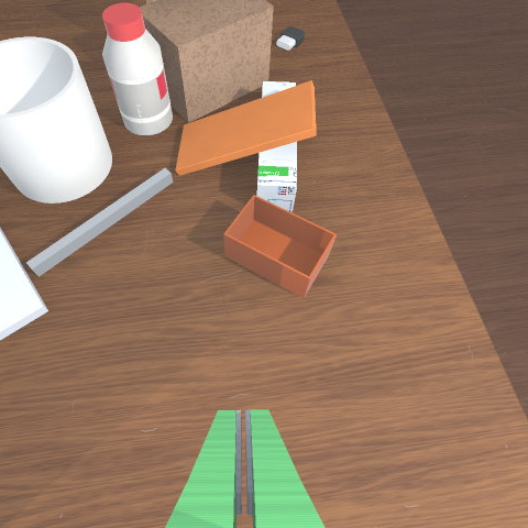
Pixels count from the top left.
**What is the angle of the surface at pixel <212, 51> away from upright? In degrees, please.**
0 deg

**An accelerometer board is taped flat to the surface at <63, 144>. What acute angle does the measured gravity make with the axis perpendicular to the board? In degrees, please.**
90 deg

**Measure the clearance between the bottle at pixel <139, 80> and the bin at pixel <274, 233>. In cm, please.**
13.4 cm

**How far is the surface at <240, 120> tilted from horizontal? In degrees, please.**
25 deg

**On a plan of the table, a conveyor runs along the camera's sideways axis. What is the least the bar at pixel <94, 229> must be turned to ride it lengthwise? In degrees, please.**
46 deg

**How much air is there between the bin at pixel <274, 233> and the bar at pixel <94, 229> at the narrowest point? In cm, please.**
8.0 cm

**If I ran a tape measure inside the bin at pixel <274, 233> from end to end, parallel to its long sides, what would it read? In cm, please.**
6.7 cm

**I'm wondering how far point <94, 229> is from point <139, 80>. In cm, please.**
12.9 cm

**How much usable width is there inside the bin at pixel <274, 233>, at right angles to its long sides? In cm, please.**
4.0 cm

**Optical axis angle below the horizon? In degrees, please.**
61 deg

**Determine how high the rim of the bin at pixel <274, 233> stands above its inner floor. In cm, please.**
3.0 cm

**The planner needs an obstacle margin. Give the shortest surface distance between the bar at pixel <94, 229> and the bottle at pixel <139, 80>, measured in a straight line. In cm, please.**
5.6 cm

